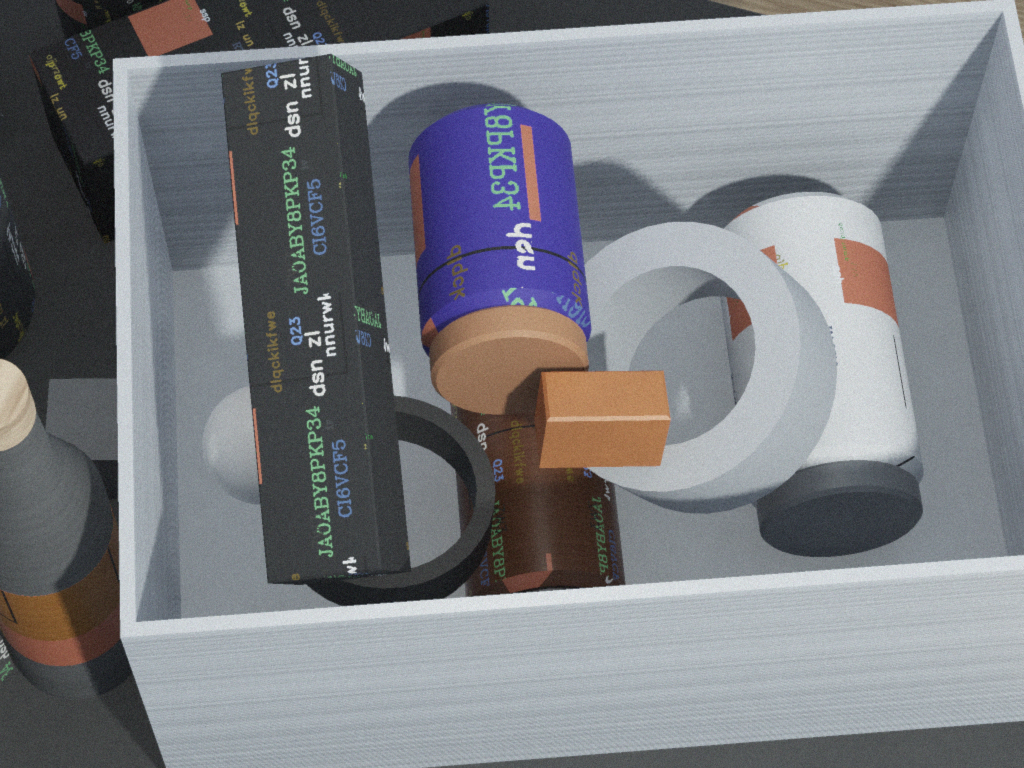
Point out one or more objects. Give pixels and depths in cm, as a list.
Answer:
- box [315, 322]: 99.1 cm

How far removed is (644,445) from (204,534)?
0.233 meters

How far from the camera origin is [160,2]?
3.968 ft

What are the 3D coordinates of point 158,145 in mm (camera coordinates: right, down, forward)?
(-154, -104, 1125)

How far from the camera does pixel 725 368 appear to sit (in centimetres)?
119.6

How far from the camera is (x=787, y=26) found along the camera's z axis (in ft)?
3.557

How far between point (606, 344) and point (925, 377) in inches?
7.24

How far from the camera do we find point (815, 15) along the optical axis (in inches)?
42.74

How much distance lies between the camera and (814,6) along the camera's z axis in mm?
2115

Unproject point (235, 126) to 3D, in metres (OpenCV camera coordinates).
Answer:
(-0.108, -0.101, 1.008)

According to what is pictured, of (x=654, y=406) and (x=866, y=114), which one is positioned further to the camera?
(x=866, y=114)

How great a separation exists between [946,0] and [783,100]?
1031mm

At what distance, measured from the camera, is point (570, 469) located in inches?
43.26

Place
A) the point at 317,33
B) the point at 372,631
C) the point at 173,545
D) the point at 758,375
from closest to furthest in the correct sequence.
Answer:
1. the point at 372,631
2. the point at 758,375
3. the point at 173,545
4. the point at 317,33

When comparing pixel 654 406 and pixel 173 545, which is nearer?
pixel 654 406

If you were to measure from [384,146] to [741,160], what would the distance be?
16.5cm

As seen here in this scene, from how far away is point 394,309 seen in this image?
1.211m

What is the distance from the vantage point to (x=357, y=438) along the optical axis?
3.221 feet
